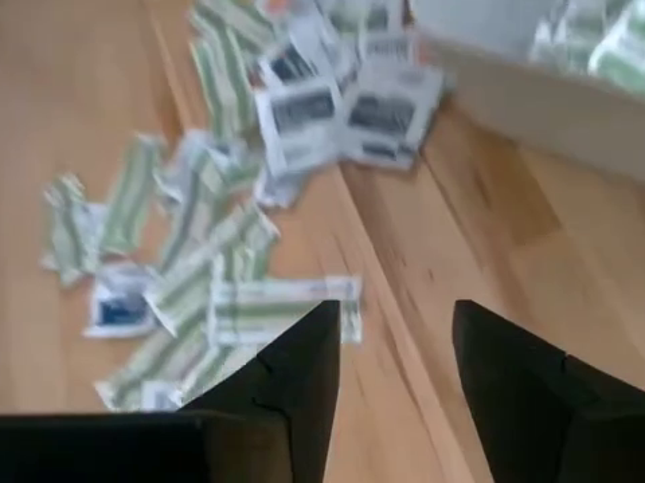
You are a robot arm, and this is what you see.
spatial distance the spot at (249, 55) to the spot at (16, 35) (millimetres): 265
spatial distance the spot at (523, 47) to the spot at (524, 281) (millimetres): 122
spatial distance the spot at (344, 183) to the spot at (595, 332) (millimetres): 145
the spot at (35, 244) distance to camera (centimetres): 33.8
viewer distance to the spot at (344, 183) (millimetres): 245
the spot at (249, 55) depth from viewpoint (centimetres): 28.9
